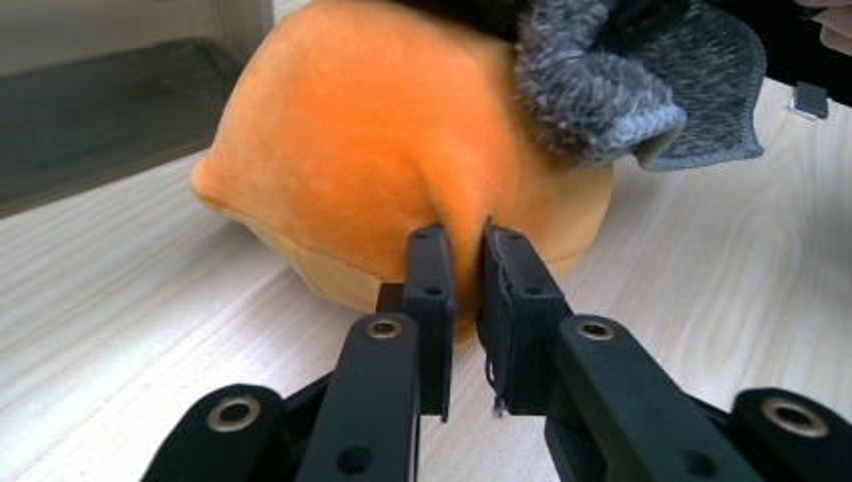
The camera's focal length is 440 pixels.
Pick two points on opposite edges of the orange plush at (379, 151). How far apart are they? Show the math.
Actual size ≈ 12.3 cm
Edges: (240, 82), (580, 252)
Size in the image = sqrt((580 - 240)^2 + (252 - 82)^2) = 380 px
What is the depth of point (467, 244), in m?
0.107
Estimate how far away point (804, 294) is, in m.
0.208
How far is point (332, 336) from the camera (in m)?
0.171
